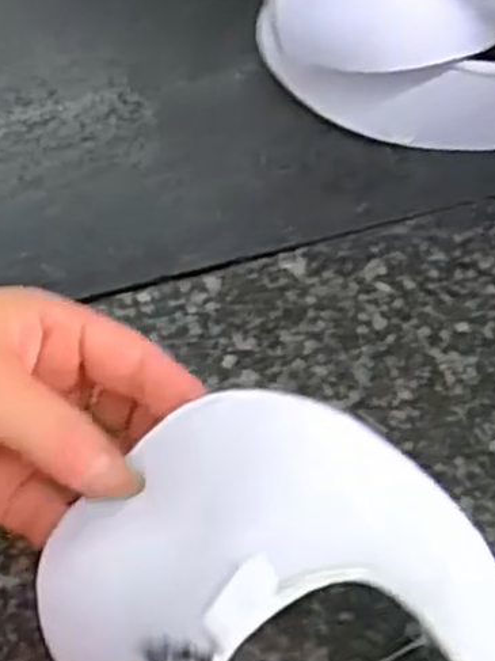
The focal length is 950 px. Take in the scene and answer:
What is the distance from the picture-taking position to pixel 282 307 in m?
0.402

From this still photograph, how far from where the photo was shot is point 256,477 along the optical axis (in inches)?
10.78

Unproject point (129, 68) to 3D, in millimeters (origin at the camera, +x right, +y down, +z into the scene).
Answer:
(-58, -128, 461)

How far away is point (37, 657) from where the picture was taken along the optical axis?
1.074 feet

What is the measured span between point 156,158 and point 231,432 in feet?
0.627

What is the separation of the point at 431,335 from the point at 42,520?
18.6 centimetres

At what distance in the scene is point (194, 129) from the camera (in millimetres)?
441

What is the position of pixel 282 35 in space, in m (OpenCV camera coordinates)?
(0.015, -0.128, 0.415)

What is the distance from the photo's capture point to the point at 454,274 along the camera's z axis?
0.418 meters

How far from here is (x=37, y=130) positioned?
1.424 feet

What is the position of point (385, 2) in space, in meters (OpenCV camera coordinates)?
(0.057, -0.135, 0.394)

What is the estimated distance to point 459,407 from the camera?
1.275 ft

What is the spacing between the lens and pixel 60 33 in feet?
1.587

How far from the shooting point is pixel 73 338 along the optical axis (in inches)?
11.60
